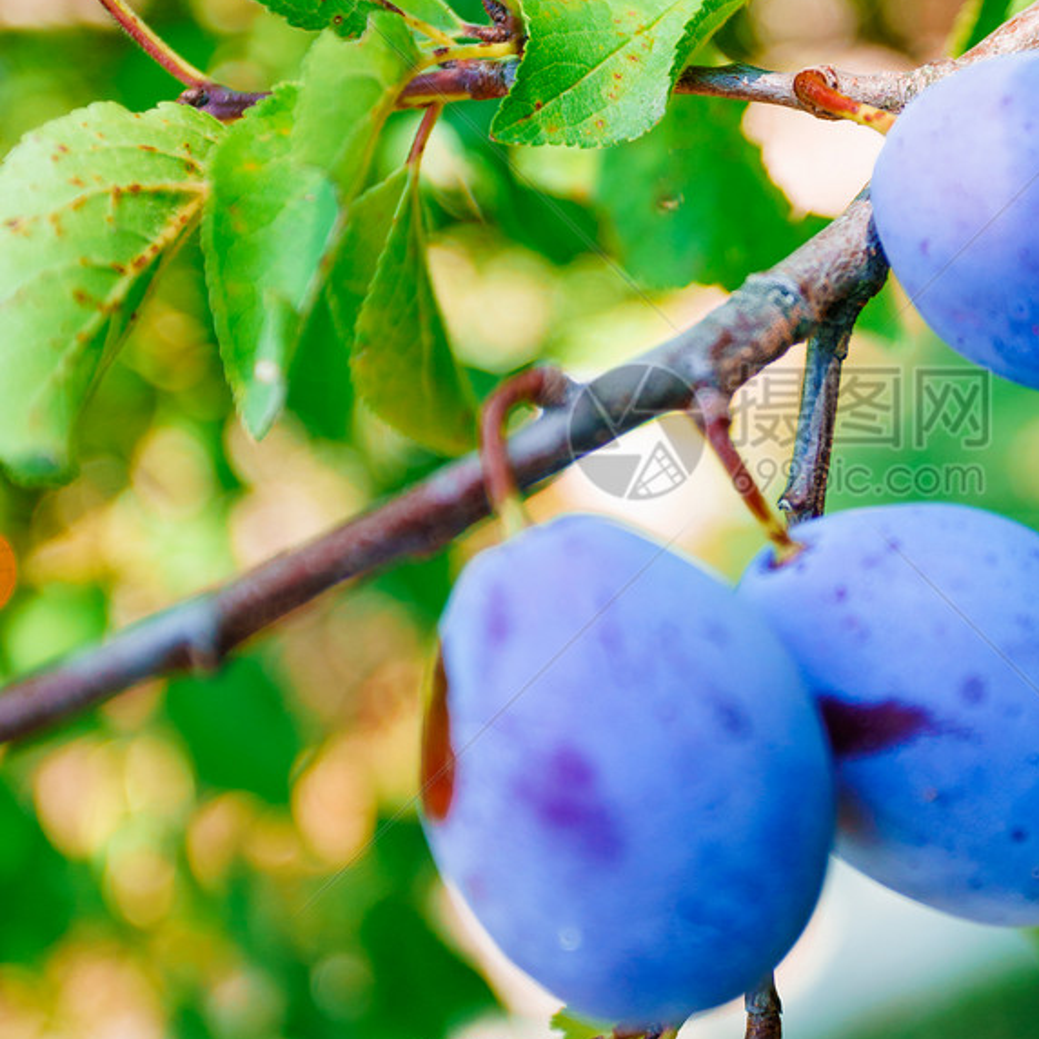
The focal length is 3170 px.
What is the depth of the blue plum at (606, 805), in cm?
22.8
